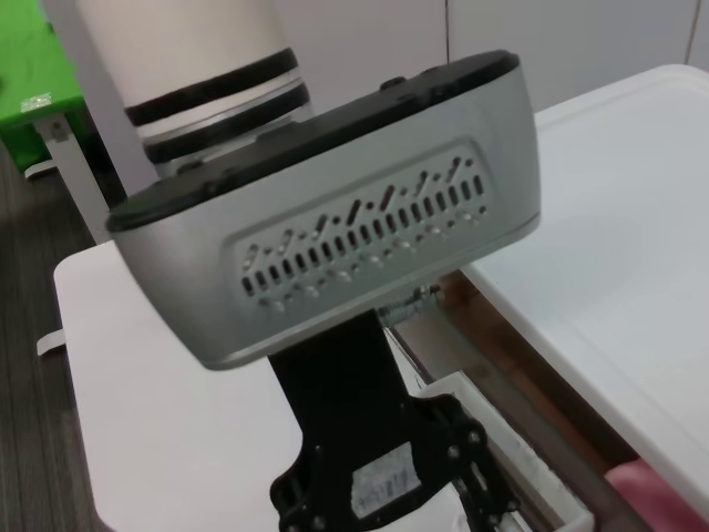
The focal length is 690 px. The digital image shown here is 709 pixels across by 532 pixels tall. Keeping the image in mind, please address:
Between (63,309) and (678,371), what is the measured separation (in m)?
0.665

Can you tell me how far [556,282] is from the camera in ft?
1.069

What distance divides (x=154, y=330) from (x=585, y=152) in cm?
49.3

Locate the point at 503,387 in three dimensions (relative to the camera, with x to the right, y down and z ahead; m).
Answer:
(0.088, 0.067, 0.364)

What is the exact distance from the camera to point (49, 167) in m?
2.150

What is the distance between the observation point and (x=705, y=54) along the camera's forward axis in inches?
21.14

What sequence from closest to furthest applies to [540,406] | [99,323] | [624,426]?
[624,426] → [540,406] → [99,323]

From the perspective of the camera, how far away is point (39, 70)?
1389 millimetres

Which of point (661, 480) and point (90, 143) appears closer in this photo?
point (661, 480)

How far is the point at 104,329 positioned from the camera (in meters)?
0.746

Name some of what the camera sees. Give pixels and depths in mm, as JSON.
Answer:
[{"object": "white cabinet lid", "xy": [620, 221], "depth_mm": 351}]

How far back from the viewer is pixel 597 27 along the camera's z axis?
628 mm

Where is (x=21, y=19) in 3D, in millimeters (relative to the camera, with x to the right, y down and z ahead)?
(-693, -530, 1528)

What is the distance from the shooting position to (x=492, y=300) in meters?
0.335

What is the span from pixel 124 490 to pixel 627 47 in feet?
1.908

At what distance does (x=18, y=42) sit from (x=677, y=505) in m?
1.541

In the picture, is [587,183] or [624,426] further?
[587,183]

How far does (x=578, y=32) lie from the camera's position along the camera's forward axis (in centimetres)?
65.3
